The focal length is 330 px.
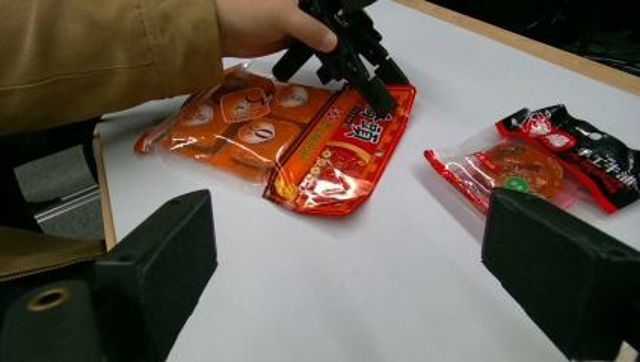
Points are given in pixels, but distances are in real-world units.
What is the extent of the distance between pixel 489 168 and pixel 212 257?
9.43 inches

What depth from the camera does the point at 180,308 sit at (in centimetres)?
7.4

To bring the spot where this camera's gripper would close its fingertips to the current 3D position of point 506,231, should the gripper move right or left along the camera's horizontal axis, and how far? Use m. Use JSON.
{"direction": "right", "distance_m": 0.040}

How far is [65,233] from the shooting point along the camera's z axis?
1153mm

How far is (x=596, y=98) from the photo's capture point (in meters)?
0.337

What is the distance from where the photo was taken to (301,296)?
0.748 feet

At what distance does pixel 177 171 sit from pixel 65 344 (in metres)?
0.305

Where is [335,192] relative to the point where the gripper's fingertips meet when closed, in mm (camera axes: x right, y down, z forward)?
(5, 3, 170)

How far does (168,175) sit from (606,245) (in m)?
0.336

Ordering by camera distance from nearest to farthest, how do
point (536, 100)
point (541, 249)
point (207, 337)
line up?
point (541, 249) → point (207, 337) → point (536, 100)

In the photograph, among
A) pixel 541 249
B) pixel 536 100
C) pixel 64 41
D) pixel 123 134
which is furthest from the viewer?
pixel 123 134

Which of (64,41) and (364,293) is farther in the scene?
(64,41)

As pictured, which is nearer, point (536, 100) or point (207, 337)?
point (207, 337)

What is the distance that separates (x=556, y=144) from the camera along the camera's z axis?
0.285m

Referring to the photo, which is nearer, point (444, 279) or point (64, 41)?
point (444, 279)

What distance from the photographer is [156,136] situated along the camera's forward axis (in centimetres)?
34.9

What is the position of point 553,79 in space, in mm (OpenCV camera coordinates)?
(264, -115, 367)

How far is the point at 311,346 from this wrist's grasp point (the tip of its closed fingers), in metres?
0.135

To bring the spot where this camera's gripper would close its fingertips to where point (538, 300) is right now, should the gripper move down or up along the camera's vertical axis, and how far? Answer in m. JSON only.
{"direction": "down", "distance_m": 0.022}

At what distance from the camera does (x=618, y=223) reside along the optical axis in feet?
0.786

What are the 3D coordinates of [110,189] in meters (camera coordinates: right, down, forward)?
(-0.206, 0.008, 0.322)

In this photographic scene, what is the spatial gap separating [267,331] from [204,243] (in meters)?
0.152

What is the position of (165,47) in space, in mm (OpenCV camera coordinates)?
(-146, -126, 308)

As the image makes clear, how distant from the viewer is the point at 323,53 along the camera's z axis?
31.2 centimetres

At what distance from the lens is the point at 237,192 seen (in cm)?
30.3

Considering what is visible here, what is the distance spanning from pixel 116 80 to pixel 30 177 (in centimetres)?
147.1

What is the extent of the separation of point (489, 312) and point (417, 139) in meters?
0.173
